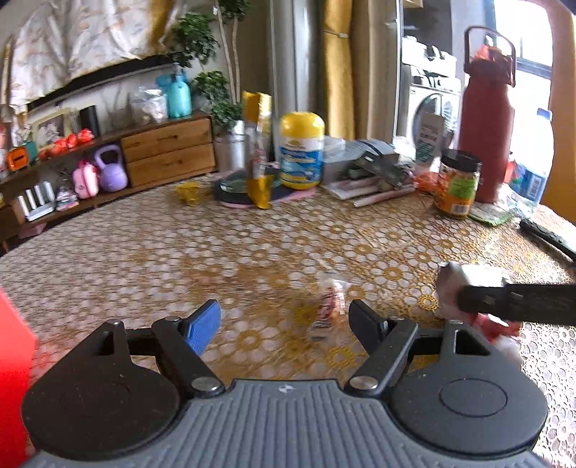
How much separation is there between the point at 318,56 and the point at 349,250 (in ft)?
4.443

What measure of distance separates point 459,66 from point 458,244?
196.5 cm

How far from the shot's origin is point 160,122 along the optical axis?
1180 mm

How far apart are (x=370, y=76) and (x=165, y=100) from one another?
3.473 ft

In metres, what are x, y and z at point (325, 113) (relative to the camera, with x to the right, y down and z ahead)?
(0.213, -0.668, 1.308)

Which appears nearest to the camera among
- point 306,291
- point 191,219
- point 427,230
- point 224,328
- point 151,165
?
point 224,328

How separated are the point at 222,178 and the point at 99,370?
1.273 feet

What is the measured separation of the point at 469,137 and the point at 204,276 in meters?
0.408

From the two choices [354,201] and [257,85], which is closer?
[354,201]

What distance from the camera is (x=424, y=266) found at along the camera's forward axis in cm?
23.4

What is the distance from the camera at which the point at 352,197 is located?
0.352m

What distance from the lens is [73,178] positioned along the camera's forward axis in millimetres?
1077

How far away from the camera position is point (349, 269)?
0.237 m

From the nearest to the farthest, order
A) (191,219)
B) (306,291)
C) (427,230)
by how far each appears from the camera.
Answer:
(306,291), (427,230), (191,219)

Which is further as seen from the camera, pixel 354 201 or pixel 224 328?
pixel 354 201

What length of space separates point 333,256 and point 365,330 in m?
0.143

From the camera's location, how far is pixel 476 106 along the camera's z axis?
28.8 cm

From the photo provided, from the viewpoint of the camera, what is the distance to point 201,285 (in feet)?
0.740

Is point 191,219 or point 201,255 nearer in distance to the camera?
point 201,255

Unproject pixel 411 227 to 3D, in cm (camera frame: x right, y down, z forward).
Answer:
(14.7, -1.5, 29.1)

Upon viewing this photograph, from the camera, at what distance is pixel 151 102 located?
43.63 inches

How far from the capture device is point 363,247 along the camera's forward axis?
26.4 cm

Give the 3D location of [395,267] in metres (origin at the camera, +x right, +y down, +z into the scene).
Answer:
(0.103, 0.025, 0.236)
